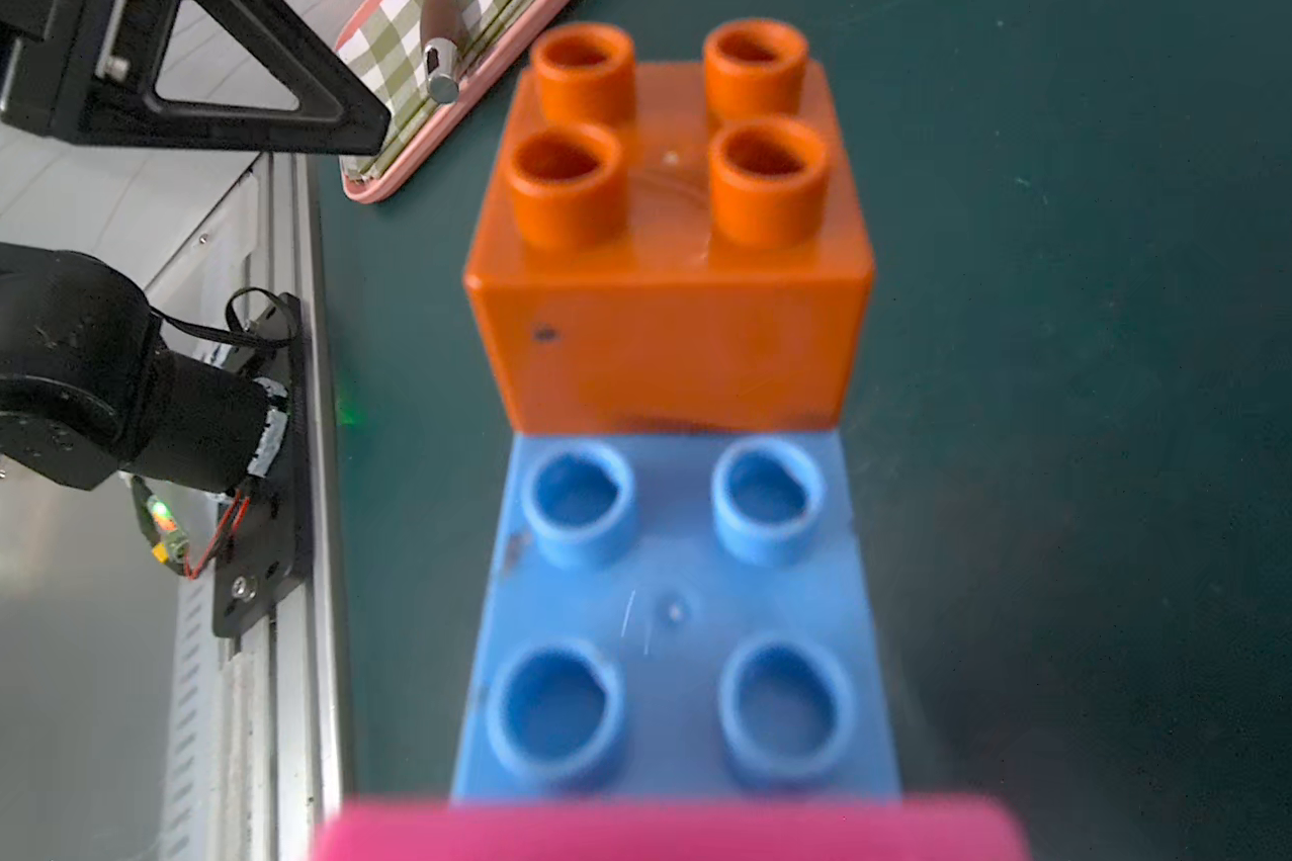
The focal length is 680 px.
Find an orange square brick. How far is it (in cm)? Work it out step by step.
Position in the image: (667, 274)
Edge pixels: (477, 230), (863, 224)
Apparent size = √((863 - 477)² + (230 - 224)²) = 386 px
Physical size ≈ 4.1 cm
Distance from the camera = focal length · physical size / apparent size = 680 · 4.1 / 386 = 7.2 cm
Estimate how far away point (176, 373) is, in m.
0.351
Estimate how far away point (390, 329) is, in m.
0.384
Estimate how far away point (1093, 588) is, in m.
0.166
